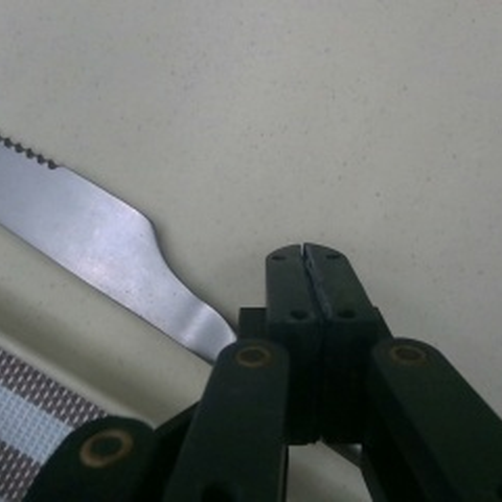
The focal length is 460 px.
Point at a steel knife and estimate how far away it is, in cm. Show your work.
Position in the image: (61, 210)
Edge pixels: (10, 232), (56, 164)
Apparent size = √((56 - 10)² + (232 - 164)²) = 82 px
Physical size ≈ 2.1 cm
Distance = focal length × physical size / apparent size = 460 × 2.1 / 82 = 11.8 cm
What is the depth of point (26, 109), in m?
0.118
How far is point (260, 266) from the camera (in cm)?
11.6
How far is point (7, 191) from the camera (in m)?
0.116
